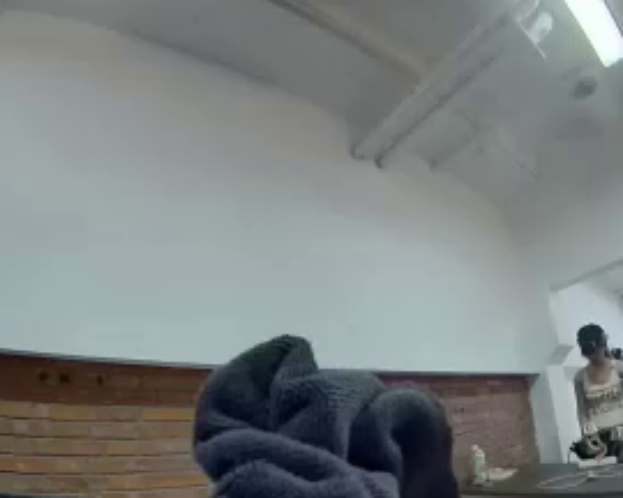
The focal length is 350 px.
closer one (the spot at pixel x=21, y=439, the spot at pixel x=287, y=483)	the spot at pixel x=287, y=483
the spot at pixel x=303, y=134 camera range	81.7 in
range to the spot at pixel x=137, y=388	43.7 in
the spot at pixel x=303, y=134–the spot at pixel x=118, y=376 distance	63.7 in
